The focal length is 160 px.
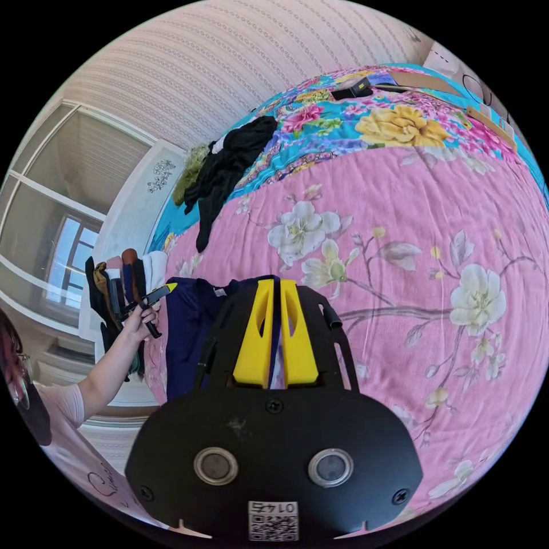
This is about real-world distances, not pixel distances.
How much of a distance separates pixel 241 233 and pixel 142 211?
134.2 cm

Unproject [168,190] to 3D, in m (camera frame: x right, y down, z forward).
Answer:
(-1.002, -0.845, 1.164)

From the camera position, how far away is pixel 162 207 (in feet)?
3.75

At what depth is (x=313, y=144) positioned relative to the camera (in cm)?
31.1

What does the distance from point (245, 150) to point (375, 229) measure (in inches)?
20.23

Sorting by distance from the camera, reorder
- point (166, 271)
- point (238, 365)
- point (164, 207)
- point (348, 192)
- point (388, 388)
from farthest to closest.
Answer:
point (164, 207)
point (166, 271)
point (348, 192)
point (388, 388)
point (238, 365)

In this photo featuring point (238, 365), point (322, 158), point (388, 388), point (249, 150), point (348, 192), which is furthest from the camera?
point (249, 150)

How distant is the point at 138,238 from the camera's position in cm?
101.8

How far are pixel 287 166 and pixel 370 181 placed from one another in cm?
23.4

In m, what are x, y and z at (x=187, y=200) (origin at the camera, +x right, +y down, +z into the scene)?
(-0.451, -0.411, 0.695)

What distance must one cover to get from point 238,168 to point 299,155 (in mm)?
251

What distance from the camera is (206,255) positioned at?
0.43m

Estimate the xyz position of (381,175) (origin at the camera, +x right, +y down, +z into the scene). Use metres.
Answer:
(0.173, -0.172, 0.194)

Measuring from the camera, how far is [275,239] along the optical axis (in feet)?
0.94

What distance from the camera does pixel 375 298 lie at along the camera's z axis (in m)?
0.17

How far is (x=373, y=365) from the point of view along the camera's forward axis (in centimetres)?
15.2

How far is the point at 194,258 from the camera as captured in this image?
0.48 meters

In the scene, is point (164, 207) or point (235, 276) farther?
point (164, 207)

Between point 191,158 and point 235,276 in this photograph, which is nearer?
point 235,276

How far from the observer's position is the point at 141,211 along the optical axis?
1.01 metres

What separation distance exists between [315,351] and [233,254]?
32.2cm

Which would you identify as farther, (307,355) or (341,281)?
(341,281)

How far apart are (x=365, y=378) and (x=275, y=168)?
19.29 inches
